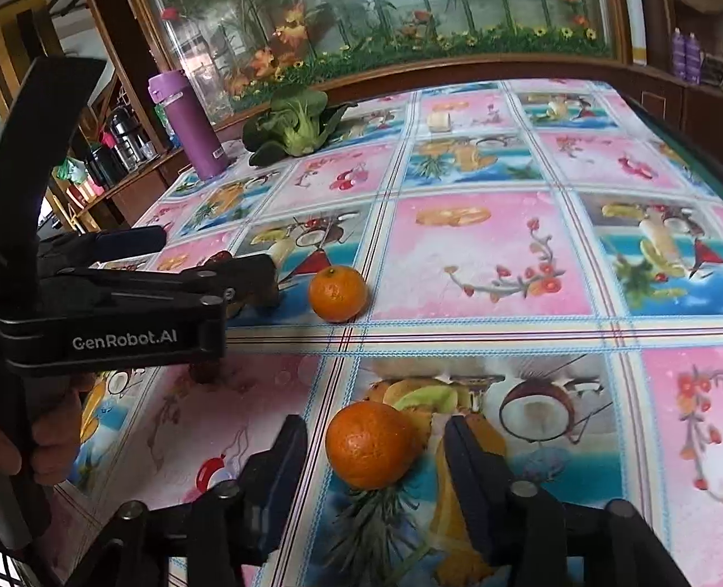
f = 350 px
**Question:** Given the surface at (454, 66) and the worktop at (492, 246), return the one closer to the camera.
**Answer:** worktop at (492, 246)

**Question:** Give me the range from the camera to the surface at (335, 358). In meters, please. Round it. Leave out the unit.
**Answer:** 0.18

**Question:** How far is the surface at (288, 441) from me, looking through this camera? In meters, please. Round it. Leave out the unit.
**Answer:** 0.09

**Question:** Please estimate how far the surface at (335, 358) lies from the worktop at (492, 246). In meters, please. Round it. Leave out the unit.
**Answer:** 0.12

